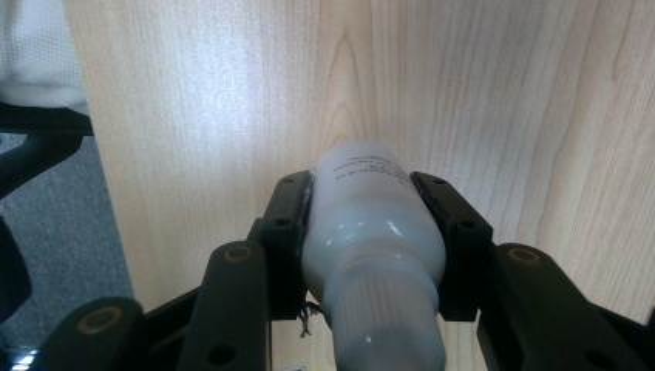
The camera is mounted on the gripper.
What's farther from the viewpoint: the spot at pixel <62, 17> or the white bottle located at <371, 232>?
The spot at pixel <62, 17>.
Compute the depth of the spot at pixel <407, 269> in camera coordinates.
6.4 centimetres.
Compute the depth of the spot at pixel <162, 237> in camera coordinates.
18.9 centimetres.
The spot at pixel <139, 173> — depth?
17.6 centimetres.
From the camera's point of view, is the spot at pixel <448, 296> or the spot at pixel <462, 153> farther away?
The spot at pixel <462, 153>.
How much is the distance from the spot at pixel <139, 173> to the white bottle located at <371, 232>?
15.2 centimetres.
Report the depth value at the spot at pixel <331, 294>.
6.5 centimetres.
